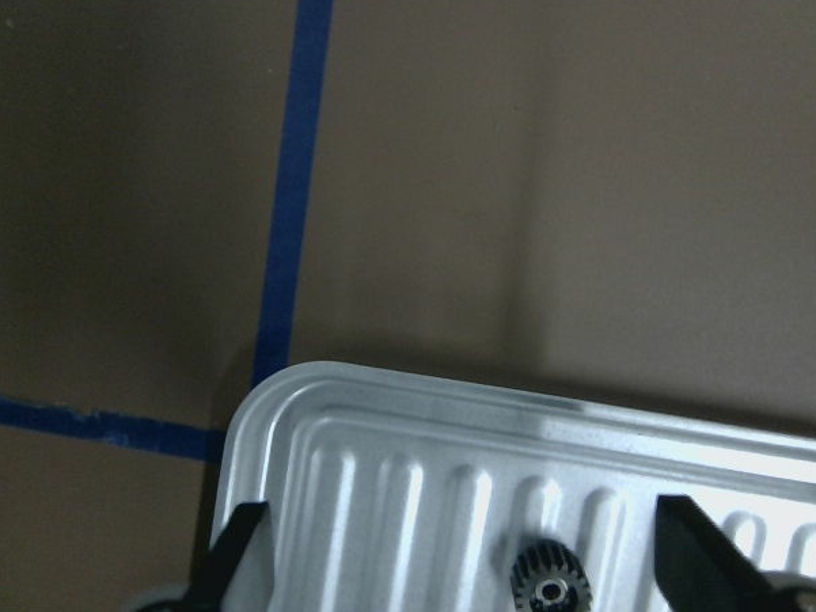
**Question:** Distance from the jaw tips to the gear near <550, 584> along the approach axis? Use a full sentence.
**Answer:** Projected onto the approach axis, the distance from the fingertips to the gear near <550, 584> comes to 0.6in.

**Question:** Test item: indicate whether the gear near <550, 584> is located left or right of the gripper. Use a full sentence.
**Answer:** With respect to the fingers, the gear near <550, 584> is located on the right.

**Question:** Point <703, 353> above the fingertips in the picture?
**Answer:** Yes.

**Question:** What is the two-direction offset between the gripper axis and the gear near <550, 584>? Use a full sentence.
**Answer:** The alignment correction needed for the gear near <550, 584> in gripper coordinates is 1.1in right and 1.1in down.

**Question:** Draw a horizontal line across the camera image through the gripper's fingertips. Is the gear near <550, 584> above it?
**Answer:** No.

